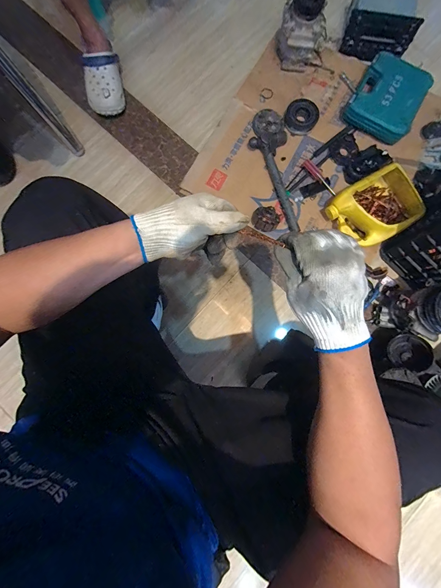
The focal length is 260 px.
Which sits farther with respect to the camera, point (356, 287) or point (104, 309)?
point (104, 309)

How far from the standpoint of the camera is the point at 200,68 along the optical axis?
0.89m

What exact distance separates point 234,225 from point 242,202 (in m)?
0.53

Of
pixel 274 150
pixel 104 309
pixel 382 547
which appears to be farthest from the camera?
pixel 274 150

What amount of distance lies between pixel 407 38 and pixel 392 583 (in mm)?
1299

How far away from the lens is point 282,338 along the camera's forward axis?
75.7 centimetres

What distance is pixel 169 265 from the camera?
78.6cm

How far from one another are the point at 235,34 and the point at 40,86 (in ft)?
2.35

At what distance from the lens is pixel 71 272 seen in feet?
1.00

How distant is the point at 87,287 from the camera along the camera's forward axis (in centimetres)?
33.4

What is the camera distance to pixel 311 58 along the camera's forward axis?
854 millimetres

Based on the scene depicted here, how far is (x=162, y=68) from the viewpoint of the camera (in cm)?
89.2

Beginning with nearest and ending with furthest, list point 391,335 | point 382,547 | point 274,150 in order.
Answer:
point 382,547 → point 391,335 → point 274,150

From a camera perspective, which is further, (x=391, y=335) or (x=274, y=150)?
(x=274, y=150)

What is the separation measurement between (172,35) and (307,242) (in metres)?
1.13

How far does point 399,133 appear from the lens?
754mm

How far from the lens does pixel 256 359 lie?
76.2cm

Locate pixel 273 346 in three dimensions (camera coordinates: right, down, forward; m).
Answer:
(0.155, 0.149, 0.754)

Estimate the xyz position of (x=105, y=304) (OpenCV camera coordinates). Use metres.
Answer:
(-0.206, 0.017, 0.484)

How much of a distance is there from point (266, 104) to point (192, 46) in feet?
1.22

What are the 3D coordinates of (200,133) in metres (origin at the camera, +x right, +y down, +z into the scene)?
(-0.067, -0.541, 0.848)

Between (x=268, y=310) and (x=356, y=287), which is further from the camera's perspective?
(x=268, y=310)

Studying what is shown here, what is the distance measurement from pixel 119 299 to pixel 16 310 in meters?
0.19
